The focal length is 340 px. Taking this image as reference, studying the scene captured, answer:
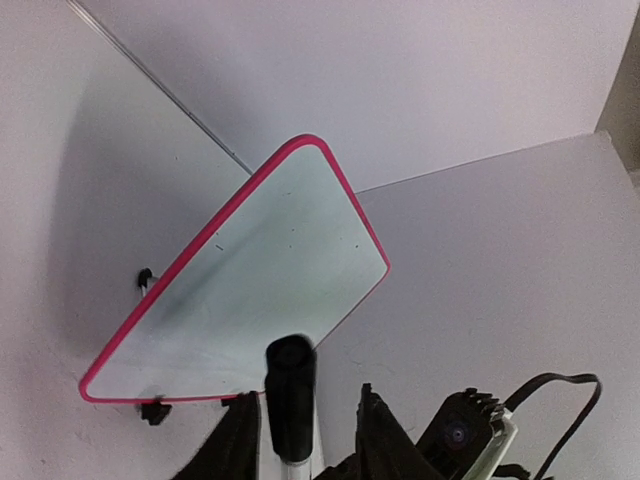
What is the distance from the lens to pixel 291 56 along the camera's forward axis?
1.645 ft

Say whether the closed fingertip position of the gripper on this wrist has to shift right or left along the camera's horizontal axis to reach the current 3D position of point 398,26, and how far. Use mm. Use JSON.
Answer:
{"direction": "right", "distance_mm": 138}

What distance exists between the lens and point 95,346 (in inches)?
10.58

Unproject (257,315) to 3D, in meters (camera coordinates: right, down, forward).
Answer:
(-0.051, 0.078, 0.316)

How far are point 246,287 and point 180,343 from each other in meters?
0.074

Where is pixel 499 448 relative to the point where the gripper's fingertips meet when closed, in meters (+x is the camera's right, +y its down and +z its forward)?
(0.092, 0.054, 0.033)

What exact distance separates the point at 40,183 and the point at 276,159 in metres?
0.235

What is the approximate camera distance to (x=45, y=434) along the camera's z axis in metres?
0.185

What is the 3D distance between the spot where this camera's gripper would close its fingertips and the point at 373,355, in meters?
0.724

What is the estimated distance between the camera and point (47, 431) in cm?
18.8

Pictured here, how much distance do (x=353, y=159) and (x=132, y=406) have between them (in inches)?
26.52

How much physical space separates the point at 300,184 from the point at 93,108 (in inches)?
11.40

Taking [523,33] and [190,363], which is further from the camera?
[523,33]

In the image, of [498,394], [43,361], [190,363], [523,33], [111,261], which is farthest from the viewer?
[498,394]

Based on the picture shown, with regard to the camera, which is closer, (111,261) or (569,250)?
(111,261)

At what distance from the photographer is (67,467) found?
0.188 metres

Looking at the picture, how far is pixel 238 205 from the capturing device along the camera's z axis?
0.210 metres

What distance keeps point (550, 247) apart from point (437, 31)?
570 millimetres

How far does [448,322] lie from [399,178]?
395mm

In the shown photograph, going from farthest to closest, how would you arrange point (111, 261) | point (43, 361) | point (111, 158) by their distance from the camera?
point (111, 158) → point (111, 261) → point (43, 361)

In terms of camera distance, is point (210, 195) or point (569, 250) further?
point (569, 250)

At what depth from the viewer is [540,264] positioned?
2.266ft

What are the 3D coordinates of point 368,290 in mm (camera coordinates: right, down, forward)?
(85, 84, 496)

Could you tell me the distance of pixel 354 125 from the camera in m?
0.678

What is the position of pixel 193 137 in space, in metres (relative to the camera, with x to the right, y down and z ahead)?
(-0.198, -0.162, 0.534)

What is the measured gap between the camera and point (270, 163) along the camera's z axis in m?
0.209

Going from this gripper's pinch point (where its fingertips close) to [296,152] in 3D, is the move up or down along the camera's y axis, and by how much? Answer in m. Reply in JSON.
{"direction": "up", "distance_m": 0.104}
